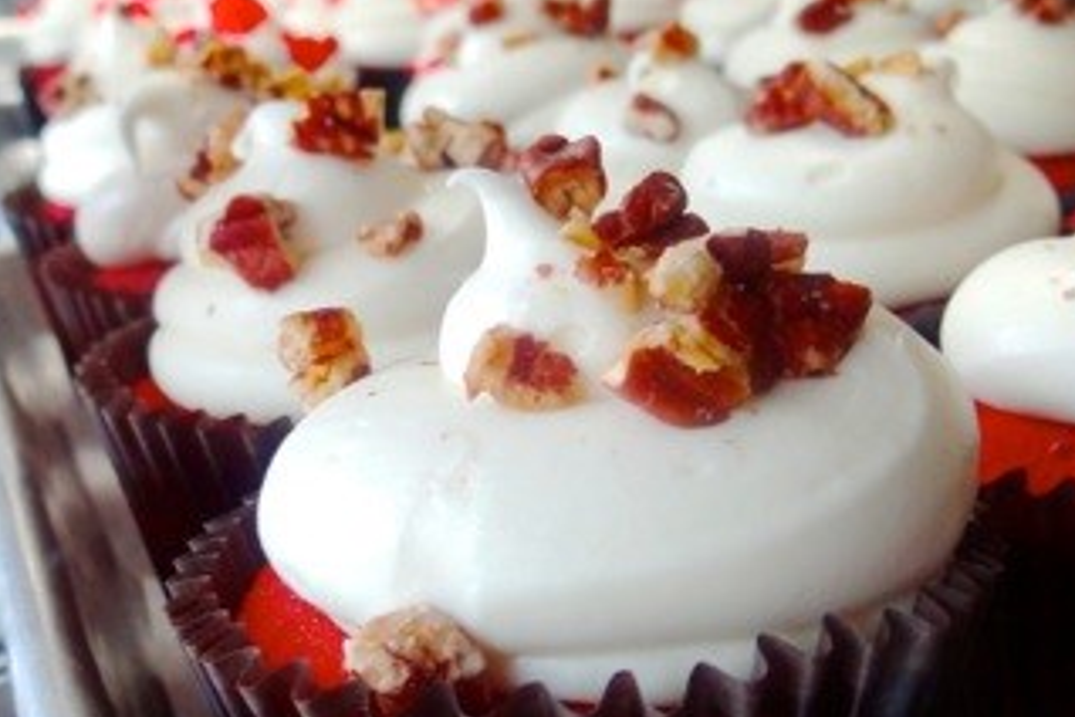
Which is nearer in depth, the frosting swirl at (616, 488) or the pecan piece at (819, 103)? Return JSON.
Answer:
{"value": "frosting swirl"}
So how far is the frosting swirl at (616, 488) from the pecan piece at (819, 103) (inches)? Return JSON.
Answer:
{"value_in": 4.9}
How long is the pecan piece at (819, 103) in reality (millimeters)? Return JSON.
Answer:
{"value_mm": 19}
